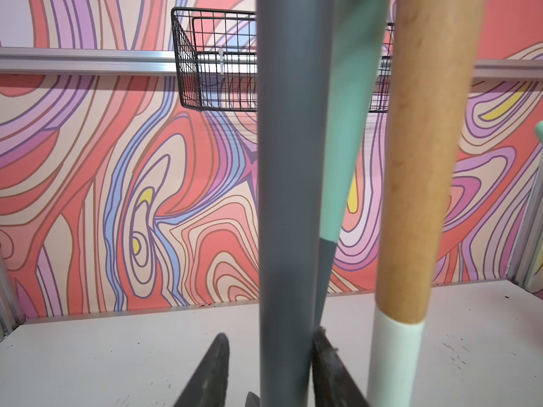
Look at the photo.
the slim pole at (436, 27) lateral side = right
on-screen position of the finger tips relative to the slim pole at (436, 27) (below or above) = below
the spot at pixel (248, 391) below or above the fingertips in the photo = below
